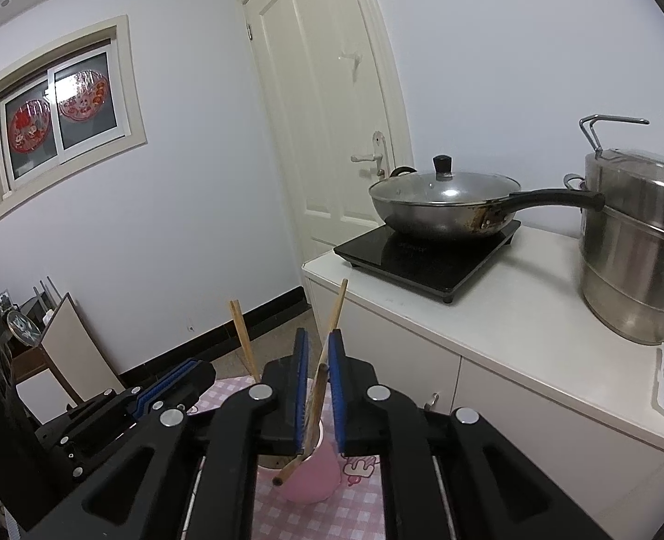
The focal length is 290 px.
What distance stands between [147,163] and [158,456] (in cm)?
158.1

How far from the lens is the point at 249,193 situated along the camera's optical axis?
1.576m

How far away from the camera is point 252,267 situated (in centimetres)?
171.3

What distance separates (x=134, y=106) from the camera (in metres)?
1.048

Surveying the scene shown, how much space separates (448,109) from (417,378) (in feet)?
2.266

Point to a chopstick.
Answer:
[312,410]

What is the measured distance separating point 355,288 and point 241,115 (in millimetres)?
1384

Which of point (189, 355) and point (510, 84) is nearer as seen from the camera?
point (510, 84)

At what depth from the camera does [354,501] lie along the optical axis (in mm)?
239

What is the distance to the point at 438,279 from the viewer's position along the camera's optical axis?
0.425 m

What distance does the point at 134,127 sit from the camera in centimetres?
108.7

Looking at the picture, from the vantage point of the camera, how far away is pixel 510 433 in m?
0.303

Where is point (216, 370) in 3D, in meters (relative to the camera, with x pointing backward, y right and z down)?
(-1.461, -0.644, 0.574)

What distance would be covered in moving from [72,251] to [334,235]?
4.656 feet

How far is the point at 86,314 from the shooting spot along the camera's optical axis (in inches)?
45.21

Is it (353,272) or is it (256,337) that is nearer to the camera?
(353,272)

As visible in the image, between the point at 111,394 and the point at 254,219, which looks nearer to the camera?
the point at 111,394

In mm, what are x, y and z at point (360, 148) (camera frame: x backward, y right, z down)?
(-1017, 111, -458)
